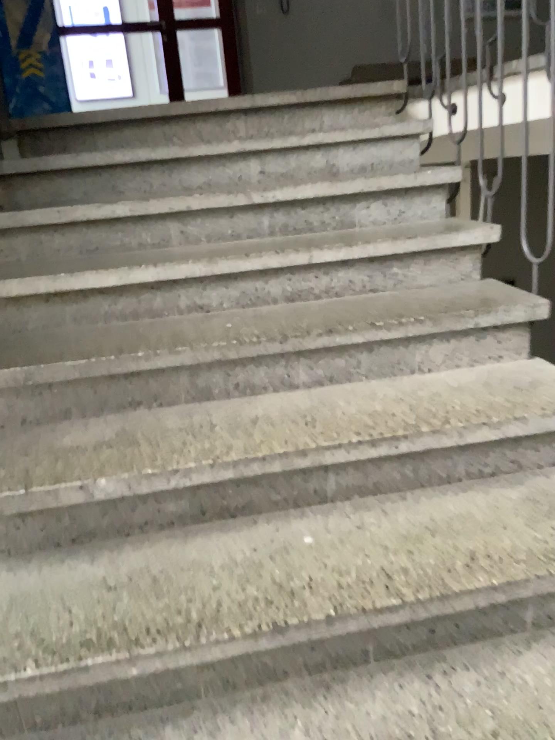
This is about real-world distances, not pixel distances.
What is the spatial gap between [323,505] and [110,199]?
4.51 ft

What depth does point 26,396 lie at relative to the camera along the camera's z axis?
1.50 metres

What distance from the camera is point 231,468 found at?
128 centimetres

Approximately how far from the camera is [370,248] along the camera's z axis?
179cm

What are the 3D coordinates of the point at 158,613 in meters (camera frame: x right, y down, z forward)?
(-0.20, 0.43, 1.07)

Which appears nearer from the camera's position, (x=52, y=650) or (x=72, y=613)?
(x=52, y=650)

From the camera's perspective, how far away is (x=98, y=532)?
130 cm

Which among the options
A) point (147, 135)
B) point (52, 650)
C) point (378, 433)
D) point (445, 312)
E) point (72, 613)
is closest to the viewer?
point (52, 650)

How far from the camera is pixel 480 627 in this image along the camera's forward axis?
1.15m

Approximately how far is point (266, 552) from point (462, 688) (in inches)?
16.5

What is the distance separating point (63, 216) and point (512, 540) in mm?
1601

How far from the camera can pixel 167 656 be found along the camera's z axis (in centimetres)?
103

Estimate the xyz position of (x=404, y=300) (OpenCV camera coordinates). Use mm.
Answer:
(351, -167, 1699)

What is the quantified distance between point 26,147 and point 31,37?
1581mm

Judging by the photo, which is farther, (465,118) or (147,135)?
(147,135)

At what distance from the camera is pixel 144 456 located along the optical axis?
132 cm

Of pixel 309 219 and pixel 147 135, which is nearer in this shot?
pixel 309 219

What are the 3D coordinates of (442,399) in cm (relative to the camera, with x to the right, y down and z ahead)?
(39, 9, 147)

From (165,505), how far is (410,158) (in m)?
1.59

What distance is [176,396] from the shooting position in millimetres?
1559

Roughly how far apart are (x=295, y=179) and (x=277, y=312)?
697mm

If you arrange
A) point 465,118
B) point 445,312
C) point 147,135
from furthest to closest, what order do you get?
point 147,135 → point 465,118 → point 445,312

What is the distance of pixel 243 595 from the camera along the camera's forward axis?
109 centimetres
